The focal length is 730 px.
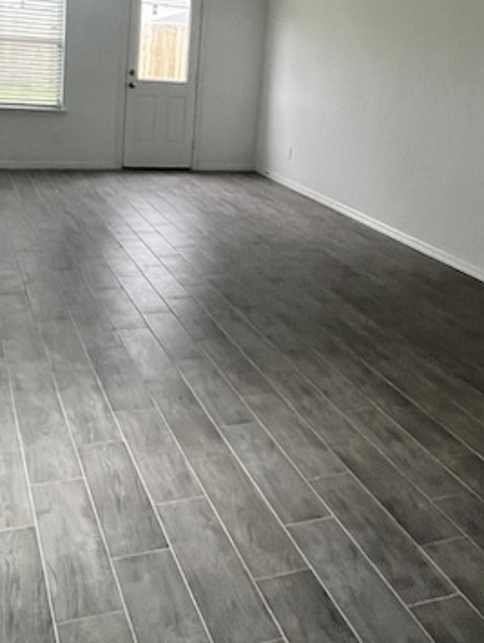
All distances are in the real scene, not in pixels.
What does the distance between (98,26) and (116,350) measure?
4835mm

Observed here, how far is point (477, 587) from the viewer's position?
2252 mm

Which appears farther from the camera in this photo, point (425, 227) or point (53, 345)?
point (425, 227)

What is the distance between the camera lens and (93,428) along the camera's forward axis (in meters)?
2.89

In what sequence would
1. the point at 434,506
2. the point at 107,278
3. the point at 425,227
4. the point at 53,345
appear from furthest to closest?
1. the point at 425,227
2. the point at 107,278
3. the point at 53,345
4. the point at 434,506

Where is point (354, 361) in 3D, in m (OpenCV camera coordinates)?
(0.54, 0.16, 3.64)

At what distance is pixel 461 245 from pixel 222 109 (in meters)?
3.79

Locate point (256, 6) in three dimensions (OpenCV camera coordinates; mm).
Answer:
(162, -3538, 7621)

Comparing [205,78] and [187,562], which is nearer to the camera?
[187,562]

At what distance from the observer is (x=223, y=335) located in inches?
150

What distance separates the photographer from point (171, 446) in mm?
2820

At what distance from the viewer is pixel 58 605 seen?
2.07 meters

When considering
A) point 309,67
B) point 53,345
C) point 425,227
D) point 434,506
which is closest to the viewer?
point 434,506

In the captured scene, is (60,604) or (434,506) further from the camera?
(434,506)

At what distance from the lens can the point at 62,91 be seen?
719cm

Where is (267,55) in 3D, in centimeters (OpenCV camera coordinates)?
(29, -302, 780)

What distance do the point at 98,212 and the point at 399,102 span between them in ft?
8.61

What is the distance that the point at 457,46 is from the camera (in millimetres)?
4930

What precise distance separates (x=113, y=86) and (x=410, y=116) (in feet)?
11.1

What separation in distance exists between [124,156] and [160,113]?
620 mm

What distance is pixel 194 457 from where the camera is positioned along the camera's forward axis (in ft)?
9.06

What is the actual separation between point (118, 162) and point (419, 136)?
3564mm

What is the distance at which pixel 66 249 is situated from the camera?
4.96m
